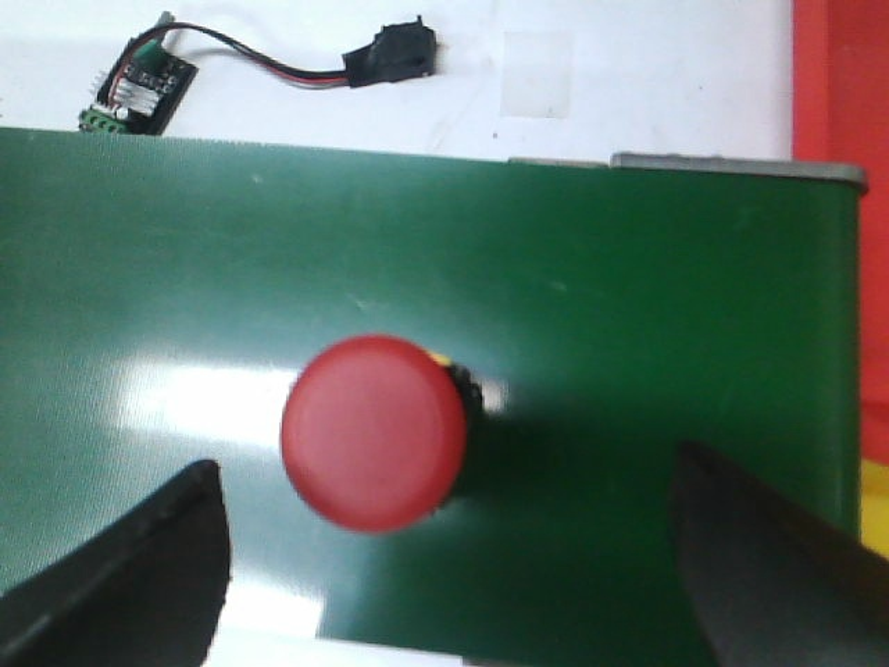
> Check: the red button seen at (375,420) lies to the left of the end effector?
Yes
